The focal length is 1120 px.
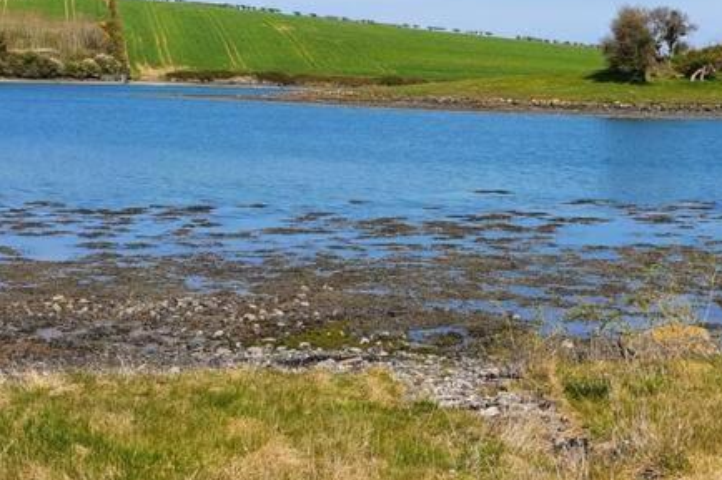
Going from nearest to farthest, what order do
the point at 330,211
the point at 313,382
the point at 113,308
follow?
the point at 313,382
the point at 113,308
the point at 330,211

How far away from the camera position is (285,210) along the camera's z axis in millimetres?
38852

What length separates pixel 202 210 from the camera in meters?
38.6

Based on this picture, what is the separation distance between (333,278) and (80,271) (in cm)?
591

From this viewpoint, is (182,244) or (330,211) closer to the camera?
(182,244)

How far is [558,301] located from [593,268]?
4357mm

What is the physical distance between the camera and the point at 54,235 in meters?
32.7

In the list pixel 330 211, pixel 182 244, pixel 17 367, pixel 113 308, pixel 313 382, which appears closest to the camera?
pixel 313 382

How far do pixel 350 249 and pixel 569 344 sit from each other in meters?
13.1

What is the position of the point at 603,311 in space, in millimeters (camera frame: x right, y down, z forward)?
(5071, 1492, 23136)

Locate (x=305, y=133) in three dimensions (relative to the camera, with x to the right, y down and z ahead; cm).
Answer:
(-343, -671, 7326)

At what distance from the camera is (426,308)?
920 inches

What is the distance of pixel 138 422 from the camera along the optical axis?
448 inches

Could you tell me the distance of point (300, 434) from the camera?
11126 mm

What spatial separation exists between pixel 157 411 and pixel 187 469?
213 cm

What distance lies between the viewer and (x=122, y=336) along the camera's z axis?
2078cm

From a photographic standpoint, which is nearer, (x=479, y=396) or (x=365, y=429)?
(x=365, y=429)

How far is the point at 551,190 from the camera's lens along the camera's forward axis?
45937mm

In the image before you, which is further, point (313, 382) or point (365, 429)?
point (313, 382)

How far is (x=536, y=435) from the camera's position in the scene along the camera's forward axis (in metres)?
11.4

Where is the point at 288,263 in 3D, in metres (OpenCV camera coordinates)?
(-1.78, 0.61, 28.64)

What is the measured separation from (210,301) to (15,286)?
4.64 meters

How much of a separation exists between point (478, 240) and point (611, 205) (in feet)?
36.0
